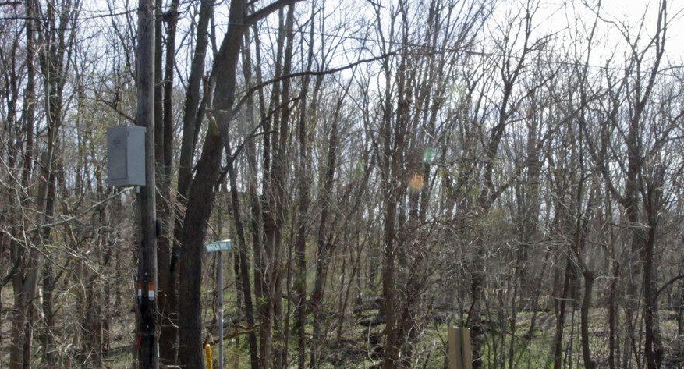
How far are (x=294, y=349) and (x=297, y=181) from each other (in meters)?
8.68

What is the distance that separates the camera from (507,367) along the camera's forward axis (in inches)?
1289

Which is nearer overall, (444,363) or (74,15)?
(74,15)

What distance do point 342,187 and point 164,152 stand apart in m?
10.2

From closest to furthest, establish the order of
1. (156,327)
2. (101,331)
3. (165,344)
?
(156,327) < (165,344) < (101,331)

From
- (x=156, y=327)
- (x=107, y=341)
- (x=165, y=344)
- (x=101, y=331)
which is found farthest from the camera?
(x=107, y=341)

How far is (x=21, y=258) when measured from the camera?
21.6 metres

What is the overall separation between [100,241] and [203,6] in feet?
27.7

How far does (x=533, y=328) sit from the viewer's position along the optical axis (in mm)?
34631

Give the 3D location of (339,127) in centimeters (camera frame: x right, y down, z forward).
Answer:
(-6, -177, 2706)

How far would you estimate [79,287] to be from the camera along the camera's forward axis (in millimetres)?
23954

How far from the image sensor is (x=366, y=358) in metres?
29.6

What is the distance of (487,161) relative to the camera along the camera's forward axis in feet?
89.1

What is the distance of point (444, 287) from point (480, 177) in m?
3.95

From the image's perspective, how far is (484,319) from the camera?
33.0m

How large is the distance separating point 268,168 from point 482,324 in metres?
10.8

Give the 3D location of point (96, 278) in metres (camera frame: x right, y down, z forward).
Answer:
(-6.64, 2.56, 22.87)

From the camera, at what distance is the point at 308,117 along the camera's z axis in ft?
89.9

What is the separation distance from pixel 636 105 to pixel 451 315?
34.2 feet

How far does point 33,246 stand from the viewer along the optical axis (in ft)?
54.3

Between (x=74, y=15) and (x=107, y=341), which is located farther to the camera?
(x=107, y=341)

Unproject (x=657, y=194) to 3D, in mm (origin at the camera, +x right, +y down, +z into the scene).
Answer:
(11716, 408, 31117)
